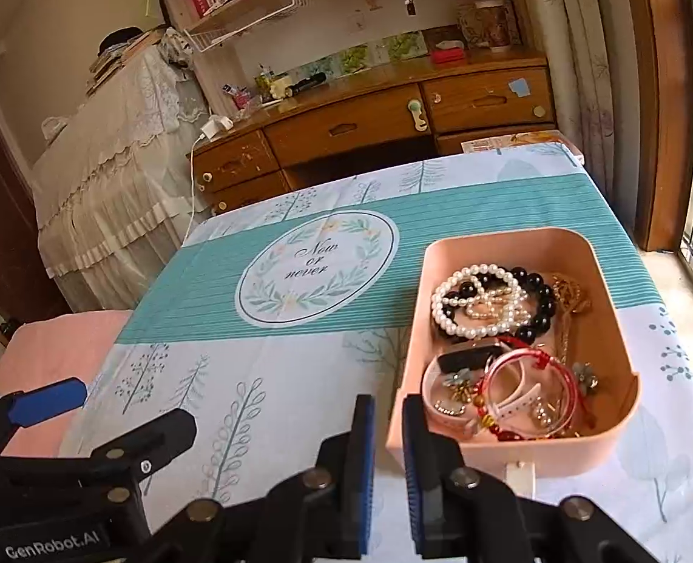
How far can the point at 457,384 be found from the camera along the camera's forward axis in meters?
0.217

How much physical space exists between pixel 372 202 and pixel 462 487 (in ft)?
1.468

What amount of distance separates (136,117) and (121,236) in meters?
0.518

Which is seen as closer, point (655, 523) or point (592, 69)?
point (655, 523)

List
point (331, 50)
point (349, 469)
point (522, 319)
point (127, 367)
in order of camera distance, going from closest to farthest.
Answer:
point (349, 469) < point (522, 319) < point (127, 367) < point (331, 50)

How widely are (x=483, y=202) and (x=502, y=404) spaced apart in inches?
10.58

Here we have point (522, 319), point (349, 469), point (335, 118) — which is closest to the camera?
point (349, 469)

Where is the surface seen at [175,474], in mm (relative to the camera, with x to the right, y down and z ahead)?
(-151, 159, 263)

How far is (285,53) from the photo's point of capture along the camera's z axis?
1363mm

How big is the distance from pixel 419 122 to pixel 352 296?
75.7 cm

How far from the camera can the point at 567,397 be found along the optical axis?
0.183m

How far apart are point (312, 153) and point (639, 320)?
1029 mm

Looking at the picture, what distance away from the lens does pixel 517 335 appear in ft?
0.755

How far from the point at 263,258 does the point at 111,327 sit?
0.669 m

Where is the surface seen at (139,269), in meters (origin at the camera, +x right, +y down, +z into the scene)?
(-0.967, -0.070, 1.537)

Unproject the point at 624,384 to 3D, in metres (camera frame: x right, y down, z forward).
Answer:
(0.150, 0.054, 0.154)

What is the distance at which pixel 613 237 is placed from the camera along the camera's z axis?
27.9 centimetres

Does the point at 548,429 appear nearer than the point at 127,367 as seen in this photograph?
Yes

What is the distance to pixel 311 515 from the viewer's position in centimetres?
7.0

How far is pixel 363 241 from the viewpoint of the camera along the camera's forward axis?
0.422m

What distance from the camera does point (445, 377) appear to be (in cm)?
23.9

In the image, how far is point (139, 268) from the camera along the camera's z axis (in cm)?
153.4
